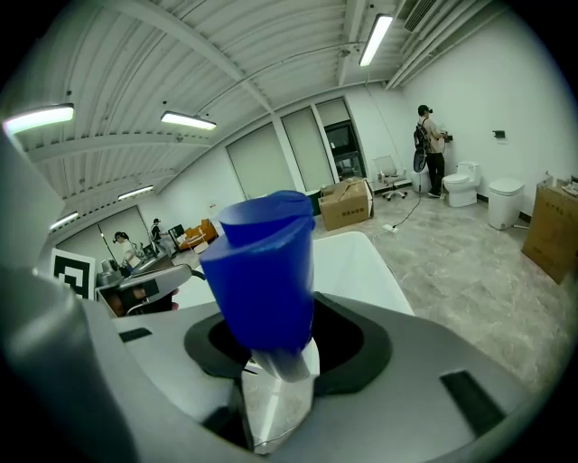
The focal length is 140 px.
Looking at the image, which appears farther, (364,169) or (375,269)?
(364,169)

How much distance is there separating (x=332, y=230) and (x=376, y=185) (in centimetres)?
194.8

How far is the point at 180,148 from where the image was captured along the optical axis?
2753mm

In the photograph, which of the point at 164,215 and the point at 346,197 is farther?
the point at 164,215

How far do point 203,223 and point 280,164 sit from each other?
320.7cm

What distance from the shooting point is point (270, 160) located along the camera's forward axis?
3.395 m

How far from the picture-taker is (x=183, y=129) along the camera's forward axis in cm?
208.0

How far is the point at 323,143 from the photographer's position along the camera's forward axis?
9.600 ft

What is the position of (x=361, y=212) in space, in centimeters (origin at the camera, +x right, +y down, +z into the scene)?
(109.8, -27.4, 196.7)

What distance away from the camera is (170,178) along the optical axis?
395.7cm

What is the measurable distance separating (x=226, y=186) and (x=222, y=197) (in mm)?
383

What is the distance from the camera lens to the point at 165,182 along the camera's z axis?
13.171 ft

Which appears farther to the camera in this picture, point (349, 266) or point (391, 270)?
point (391, 270)

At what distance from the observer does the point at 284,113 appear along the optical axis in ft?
9.090

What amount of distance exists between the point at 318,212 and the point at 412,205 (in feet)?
6.150

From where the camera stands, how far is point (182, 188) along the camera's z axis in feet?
13.586

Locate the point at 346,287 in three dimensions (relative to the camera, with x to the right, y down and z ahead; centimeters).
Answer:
(37.2, 38.1, 83.8)
